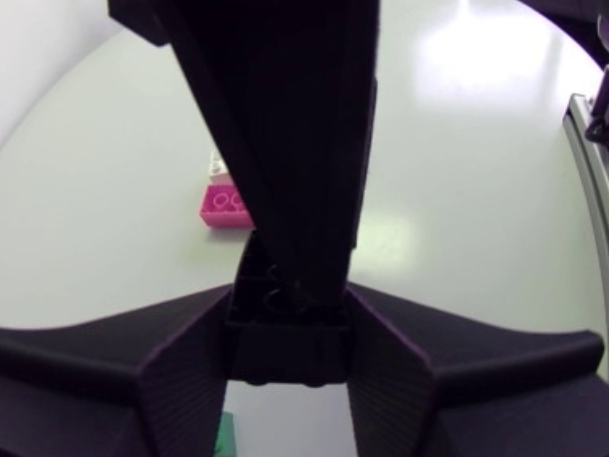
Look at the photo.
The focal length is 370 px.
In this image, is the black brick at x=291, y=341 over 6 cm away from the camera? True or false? True
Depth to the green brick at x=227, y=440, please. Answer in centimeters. 20 cm
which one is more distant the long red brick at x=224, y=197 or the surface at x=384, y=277 The long red brick at x=224, y=197
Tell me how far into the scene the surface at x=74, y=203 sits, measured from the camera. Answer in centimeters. 37 cm
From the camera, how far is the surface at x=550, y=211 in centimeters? 25 cm
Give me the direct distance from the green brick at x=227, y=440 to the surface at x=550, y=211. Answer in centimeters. 29 cm
